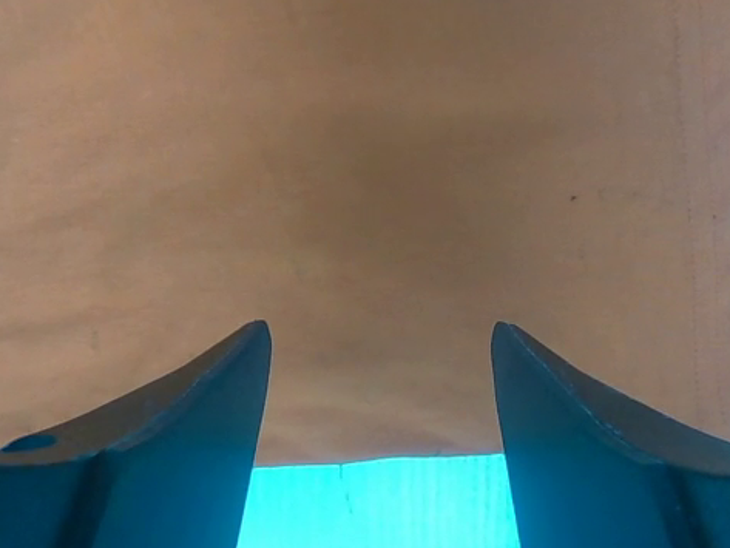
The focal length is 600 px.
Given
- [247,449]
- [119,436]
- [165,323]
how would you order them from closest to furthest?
[119,436], [247,449], [165,323]

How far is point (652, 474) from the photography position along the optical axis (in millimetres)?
61

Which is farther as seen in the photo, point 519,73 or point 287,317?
point 287,317

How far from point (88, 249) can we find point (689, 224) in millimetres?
207

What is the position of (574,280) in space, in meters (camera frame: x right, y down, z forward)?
(0.069, 0.002, 0.195)

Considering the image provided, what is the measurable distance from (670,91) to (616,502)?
0.14 meters

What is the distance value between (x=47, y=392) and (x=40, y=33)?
0.457 ft

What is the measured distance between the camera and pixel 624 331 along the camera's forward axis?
19.7 centimetres

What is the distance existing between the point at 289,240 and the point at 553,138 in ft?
0.31

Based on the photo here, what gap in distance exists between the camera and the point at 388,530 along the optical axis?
243mm

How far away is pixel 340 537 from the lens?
0.25 meters

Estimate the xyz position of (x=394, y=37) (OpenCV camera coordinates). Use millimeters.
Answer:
(9, -72, 182)

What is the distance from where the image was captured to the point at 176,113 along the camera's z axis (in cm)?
20.2

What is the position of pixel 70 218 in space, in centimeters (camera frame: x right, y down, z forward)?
(-10.8, -2.0, 22.2)

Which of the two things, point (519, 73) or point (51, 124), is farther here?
point (51, 124)

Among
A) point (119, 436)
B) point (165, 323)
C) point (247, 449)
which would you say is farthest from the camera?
point (165, 323)

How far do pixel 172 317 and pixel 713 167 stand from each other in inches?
7.50

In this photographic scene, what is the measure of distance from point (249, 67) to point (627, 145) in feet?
0.40

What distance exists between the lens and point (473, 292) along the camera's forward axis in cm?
20.3

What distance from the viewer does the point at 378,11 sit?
181mm

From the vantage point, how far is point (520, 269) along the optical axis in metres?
0.20

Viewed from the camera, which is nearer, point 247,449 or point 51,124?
point 247,449

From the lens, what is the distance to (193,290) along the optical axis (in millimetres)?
222
